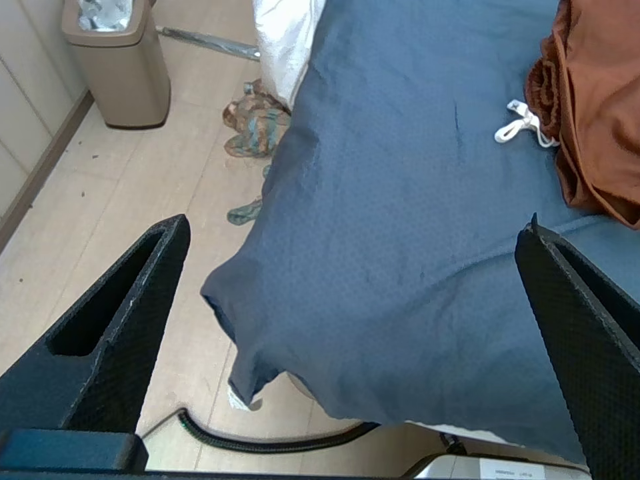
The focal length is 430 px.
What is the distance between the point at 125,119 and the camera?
1.07m

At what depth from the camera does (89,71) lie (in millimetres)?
937

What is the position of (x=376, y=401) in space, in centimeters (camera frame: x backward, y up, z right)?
(-41.7, -15.8, 5.5)

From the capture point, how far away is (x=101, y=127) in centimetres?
107.0

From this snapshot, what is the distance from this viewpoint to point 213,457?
0.82 m

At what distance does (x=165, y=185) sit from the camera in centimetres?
104.6

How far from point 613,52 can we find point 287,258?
16.53 inches

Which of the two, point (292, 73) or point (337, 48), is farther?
point (292, 73)

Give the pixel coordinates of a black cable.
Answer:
(271, 447)

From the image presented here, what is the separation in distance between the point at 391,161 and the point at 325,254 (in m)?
0.12

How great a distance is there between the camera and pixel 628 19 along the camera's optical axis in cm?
48.2

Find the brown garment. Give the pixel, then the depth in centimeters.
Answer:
(631, 114), 44.9 centimeters

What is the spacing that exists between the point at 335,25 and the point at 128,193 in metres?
0.68

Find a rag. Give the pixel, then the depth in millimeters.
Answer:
[257, 125], 1143 millimeters

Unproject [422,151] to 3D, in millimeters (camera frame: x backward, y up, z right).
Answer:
(-449, 92, 106)

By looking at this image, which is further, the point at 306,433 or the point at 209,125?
the point at 209,125

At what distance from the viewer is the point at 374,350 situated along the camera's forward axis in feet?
1.32

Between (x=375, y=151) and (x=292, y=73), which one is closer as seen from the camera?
(x=375, y=151)

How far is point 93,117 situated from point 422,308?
101.2cm

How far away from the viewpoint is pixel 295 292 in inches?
16.11
